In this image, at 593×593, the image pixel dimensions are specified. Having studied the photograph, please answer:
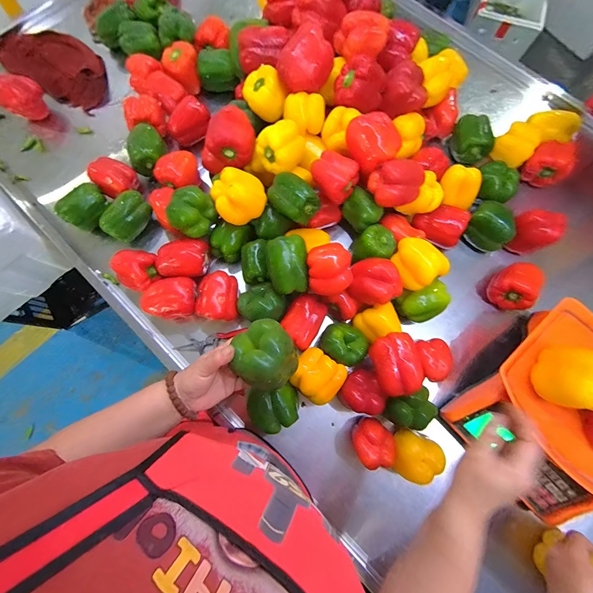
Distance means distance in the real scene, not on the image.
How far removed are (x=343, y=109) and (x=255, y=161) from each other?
194 millimetres

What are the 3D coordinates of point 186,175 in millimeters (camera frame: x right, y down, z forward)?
(-232, -257, 602)

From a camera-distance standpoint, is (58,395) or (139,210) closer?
(139,210)

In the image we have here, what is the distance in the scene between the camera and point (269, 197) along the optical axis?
0.532m

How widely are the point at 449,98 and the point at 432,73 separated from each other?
81mm

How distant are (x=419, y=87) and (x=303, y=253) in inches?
15.62

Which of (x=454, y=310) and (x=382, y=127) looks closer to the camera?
(x=382, y=127)

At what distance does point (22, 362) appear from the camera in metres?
1.327

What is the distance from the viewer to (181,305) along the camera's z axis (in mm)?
533

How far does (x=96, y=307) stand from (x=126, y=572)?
4.819ft

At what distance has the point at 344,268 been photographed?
0.470 m

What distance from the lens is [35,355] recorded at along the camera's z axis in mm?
1341

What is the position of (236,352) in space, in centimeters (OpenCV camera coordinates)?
(-8.0, 7.4, 37.6)

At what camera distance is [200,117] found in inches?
25.06

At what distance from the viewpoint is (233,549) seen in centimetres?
22.1

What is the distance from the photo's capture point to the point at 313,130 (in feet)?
1.867

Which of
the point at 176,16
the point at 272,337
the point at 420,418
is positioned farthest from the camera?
the point at 176,16

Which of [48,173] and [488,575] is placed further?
[48,173]

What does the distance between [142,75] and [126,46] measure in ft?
0.381

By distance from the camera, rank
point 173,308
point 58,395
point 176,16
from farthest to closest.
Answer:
1. point 58,395
2. point 176,16
3. point 173,308

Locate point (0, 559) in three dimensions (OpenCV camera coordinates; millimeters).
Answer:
(-168, 149, 161)

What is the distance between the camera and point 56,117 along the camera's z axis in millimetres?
704

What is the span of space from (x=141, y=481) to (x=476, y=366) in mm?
641
